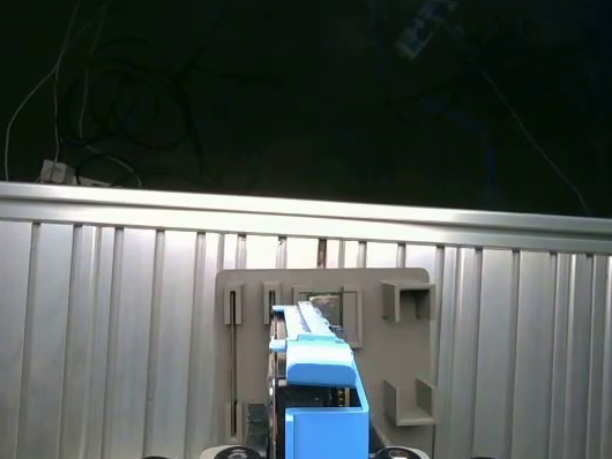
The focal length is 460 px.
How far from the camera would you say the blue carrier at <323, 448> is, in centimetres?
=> That's 11.0 centimetres.
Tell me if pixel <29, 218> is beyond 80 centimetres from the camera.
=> No
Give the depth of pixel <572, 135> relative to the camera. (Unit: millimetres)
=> 1400 millimetres from the camera.
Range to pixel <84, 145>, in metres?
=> Estimated at 1.251 metres.
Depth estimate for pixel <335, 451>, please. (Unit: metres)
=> Roughly 0.111 metres.
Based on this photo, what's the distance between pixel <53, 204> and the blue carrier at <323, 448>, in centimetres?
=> I'd say 41.3 centimetres.
